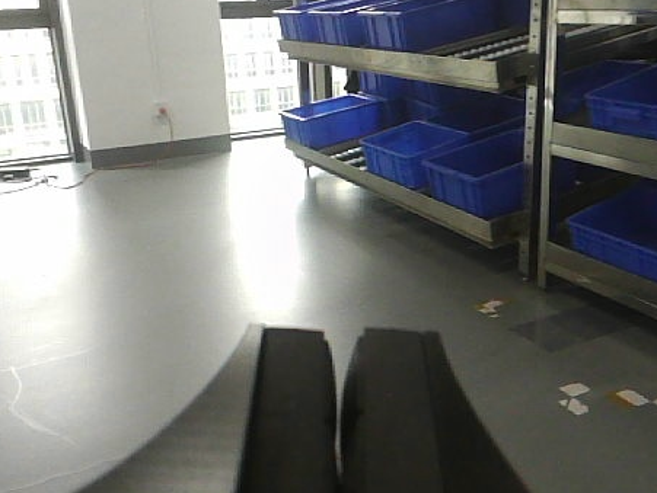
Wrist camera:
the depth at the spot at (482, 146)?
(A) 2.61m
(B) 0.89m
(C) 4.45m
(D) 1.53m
(A) 2.61m
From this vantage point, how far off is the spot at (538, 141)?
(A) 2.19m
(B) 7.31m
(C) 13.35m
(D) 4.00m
(A) 2.19m
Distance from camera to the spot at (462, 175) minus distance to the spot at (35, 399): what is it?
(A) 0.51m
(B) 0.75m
(A) 0.51m
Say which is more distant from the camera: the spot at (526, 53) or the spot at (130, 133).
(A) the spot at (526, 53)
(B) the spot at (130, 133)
(B) the spot at (130, 133)
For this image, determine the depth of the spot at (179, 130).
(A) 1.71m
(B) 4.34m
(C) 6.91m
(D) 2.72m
(B) 4.34m
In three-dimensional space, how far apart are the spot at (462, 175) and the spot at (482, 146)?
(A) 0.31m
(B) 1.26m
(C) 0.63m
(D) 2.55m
(A) 0.31m
